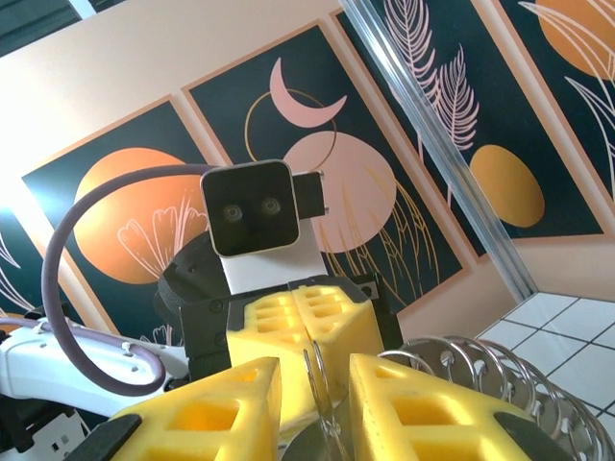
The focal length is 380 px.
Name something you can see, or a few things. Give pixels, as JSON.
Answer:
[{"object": "thin ring wire", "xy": [317, 379]}]

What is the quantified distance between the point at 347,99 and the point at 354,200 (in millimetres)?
215

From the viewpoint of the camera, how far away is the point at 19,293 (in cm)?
68.5

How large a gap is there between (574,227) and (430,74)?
0.380m

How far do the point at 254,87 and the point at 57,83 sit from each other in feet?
1.203

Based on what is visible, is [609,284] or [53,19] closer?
[609,284]

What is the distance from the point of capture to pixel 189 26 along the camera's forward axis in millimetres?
750

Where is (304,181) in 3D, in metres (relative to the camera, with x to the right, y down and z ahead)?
(-0.002, -0.026, 0.187)

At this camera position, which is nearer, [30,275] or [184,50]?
[30,275]

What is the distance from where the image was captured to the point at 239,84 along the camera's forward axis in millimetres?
765

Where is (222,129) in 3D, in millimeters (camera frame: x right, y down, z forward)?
(-169, -210, 756)

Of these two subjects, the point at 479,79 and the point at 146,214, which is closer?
the point at 479,79

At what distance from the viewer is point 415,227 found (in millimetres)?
808

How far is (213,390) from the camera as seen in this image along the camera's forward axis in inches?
2.84

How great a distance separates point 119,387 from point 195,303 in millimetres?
133

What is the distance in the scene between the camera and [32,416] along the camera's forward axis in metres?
0.347

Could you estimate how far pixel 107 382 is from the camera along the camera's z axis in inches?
9.87

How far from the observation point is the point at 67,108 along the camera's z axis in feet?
2.314
